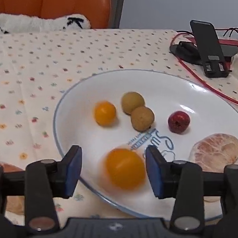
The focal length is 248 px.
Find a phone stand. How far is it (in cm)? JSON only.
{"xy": [210, 49], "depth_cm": 44.0}
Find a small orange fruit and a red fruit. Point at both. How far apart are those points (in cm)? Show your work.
Small orange fruit: at (104, 113), depth ≈ 25.7 cm
Red fruit: at (179, 121), depth ≈ 26.4 cm
Offset across the image ≈ 8.1 cm
Depth offset = 26.4 - 25.7 = 0.7 cm
Straight-line distance = √(offset across the image² + depth offset²) = √(8.1² + 0.7²) = 8.1 cm
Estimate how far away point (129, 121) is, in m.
0.278
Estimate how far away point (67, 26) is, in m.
0.675
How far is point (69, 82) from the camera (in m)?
0.338
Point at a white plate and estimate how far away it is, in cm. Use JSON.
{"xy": [200, 90], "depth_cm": 29.9}
